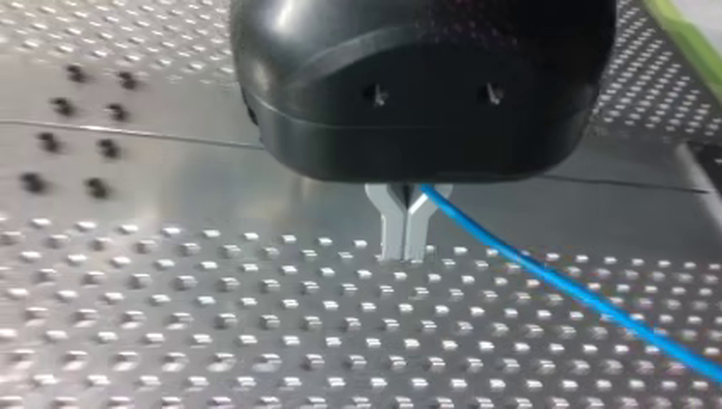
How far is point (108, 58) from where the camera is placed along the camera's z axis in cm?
34.3

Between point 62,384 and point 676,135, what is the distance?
46.1 cm

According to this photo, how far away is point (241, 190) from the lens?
0.973 ft

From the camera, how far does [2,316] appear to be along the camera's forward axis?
0.224m

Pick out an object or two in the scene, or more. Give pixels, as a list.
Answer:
- thin blue cable (547,278)

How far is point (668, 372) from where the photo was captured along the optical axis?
0.911ft

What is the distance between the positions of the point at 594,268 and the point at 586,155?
10.7 cm

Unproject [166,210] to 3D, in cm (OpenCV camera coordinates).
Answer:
(-10.3, 0.3, 27.7)

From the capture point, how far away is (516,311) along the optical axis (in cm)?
28.2

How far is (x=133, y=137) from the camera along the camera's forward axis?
0.305 meters

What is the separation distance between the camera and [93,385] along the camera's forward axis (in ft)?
0.702

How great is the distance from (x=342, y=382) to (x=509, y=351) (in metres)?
0.090

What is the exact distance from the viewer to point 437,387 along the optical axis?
0.803 feet

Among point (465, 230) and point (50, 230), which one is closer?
point (50, 230)

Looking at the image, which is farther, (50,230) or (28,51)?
(28,51)

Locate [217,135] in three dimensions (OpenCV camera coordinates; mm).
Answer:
(-88, -42, 320)

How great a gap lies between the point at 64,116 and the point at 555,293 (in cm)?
30.1
